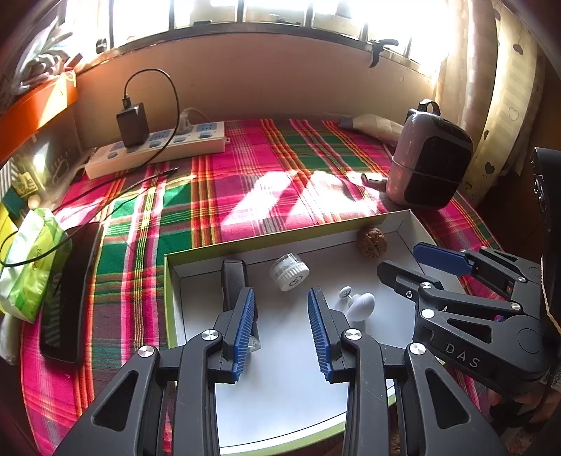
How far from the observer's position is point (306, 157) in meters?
0.31

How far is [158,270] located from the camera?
0.17m

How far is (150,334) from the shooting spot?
13.7 centimetres

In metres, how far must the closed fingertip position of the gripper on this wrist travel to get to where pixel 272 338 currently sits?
0.04

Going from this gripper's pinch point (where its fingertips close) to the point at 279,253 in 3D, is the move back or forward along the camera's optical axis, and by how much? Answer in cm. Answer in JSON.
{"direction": "forward", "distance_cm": 5.4}

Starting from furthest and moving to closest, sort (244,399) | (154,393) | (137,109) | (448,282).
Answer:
(137,109) > (448,282) > (244,399) > (154,393)

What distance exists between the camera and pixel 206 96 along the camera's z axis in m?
0.36

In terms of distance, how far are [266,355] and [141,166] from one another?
30.4 centimetres

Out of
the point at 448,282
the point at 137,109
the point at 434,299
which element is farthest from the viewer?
the point at 137,109

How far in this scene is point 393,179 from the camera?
0.24 metres

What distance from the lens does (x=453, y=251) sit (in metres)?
0.13

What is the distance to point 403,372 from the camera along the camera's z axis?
0.06 meters

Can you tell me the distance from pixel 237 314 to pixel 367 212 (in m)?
0.21

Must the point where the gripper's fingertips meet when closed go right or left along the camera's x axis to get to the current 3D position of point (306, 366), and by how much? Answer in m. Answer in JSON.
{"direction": "right", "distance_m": 0.019}

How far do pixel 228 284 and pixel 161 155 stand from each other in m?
0.25

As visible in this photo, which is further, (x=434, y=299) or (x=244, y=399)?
(x=244, y=399)

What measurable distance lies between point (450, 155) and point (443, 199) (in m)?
0.07

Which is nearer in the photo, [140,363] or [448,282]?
[140,363]

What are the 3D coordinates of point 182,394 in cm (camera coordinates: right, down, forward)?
(-2.9, 4.6, 4.7)

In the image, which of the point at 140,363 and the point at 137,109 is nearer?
the point at 140,363

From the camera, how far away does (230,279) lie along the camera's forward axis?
146 millimetres

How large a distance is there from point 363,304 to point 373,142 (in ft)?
1.22

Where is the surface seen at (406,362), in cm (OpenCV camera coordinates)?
(4.7, 4.6, 6.1)

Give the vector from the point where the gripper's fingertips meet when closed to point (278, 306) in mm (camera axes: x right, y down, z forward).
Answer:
(-1, 19, 33)

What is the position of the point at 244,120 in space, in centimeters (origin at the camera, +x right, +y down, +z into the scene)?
(-7.3, -24.1, 38.9)

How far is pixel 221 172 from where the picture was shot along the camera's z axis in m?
0.27

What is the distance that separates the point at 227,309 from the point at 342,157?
0.30 metres
